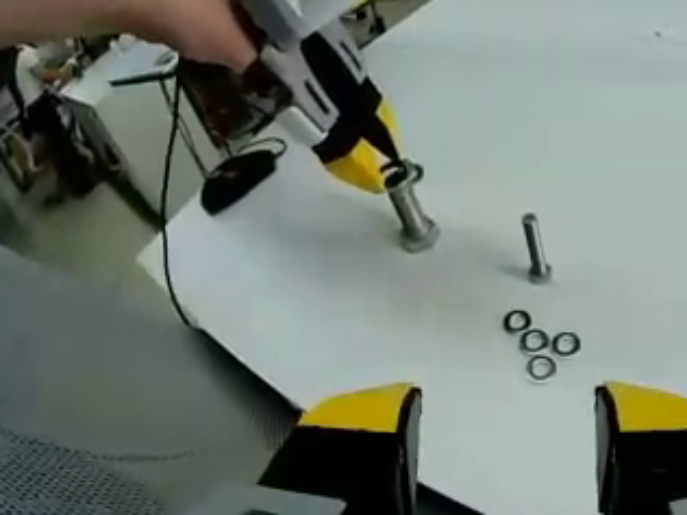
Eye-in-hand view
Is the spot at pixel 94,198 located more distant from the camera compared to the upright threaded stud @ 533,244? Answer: Yes
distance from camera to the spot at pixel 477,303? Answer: 314 millimeters, roughly.
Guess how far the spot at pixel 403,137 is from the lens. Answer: Looks like 496 millimeters.
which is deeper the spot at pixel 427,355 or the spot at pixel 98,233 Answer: I'd go with the spot at pixel 98,233.
